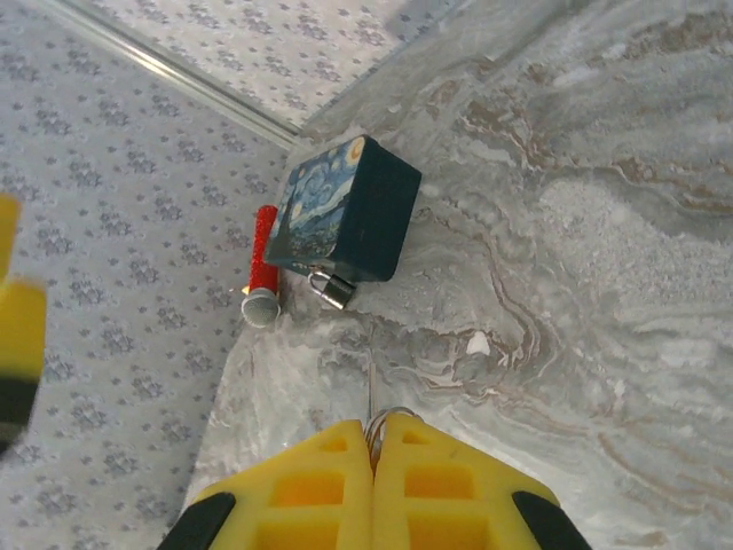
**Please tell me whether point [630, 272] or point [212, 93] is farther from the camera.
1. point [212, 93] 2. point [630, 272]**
1. point [212, 93]

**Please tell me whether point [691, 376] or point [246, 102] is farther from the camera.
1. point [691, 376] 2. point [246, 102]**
2. point [246, 102]

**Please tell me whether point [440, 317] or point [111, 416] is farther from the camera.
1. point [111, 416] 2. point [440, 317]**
1. point [111, 416]

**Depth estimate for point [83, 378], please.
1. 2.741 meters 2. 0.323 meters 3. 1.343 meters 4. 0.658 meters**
4. 0.658 meters

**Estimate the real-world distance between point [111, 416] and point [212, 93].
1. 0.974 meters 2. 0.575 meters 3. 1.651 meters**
2. 0.575 meters

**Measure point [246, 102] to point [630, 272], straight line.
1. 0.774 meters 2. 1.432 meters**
1. 0.774 meters

